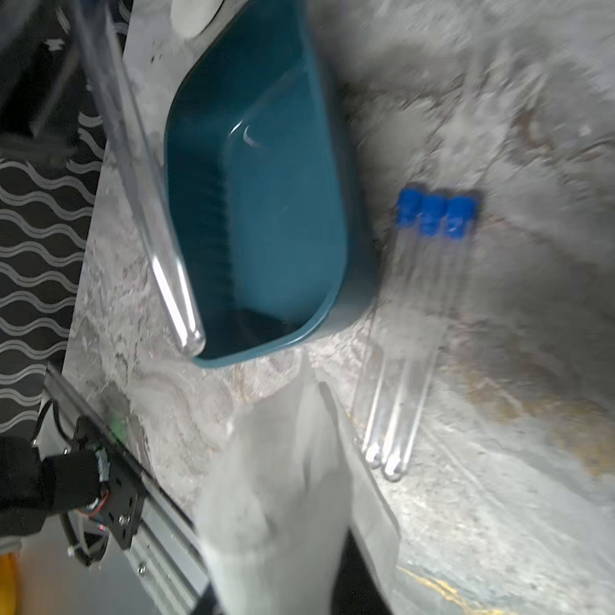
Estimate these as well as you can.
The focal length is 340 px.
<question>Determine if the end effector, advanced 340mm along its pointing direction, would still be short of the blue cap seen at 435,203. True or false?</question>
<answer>False</answer>
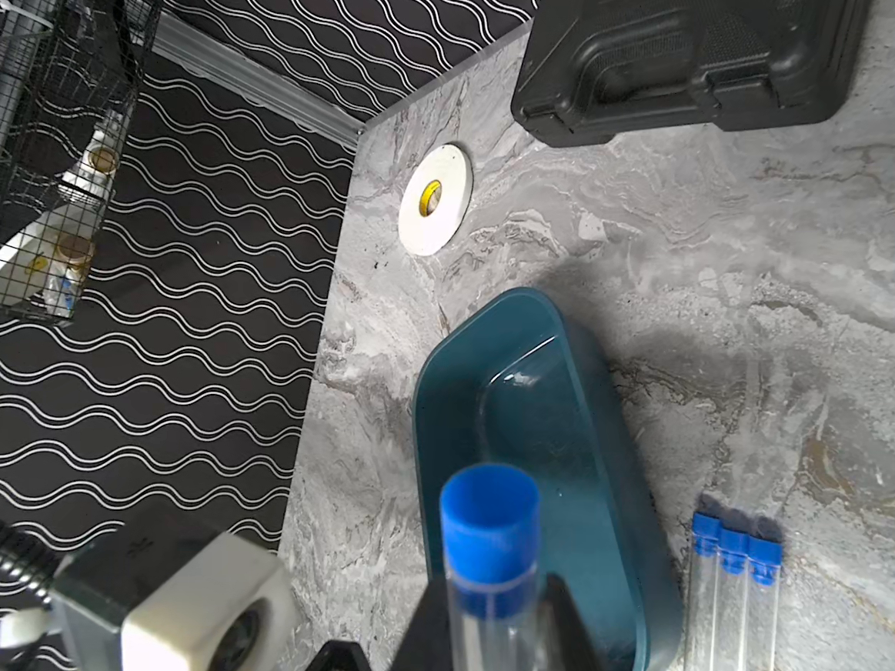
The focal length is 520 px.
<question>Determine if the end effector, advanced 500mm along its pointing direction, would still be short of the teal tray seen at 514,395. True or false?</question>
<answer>False</answer>
